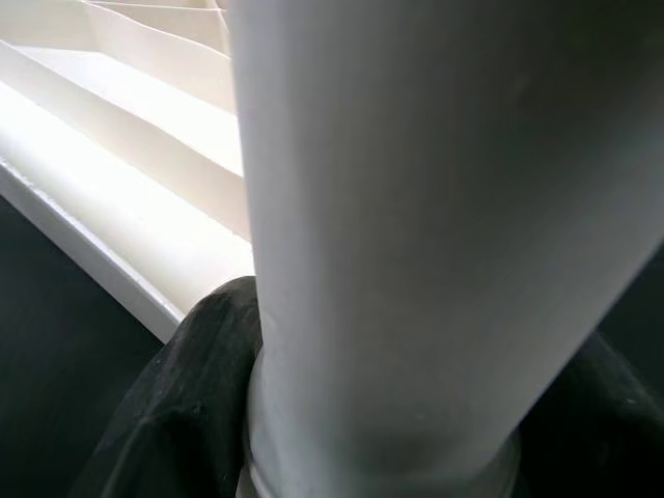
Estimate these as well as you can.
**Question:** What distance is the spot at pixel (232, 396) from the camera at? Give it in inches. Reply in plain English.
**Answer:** The depth of the spot at pixel (232, 396) is 2.4 in.

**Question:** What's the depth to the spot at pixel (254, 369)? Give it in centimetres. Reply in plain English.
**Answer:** Looking through the camera, the spot at pixel (254, 369) is about 6.6 cm away.

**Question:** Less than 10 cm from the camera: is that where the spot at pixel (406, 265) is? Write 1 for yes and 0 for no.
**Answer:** 1

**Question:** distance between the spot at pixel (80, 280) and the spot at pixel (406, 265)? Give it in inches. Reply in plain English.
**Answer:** A straight line from the spot at pixel (80, 280) to the spot at pixel (406, 265) would be 5.3 in long.

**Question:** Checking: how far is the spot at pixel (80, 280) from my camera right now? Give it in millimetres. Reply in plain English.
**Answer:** The spot at pixel (80, 280) lies at roughly 143 mm from the camera.

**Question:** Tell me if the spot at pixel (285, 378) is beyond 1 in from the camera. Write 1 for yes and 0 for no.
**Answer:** 1

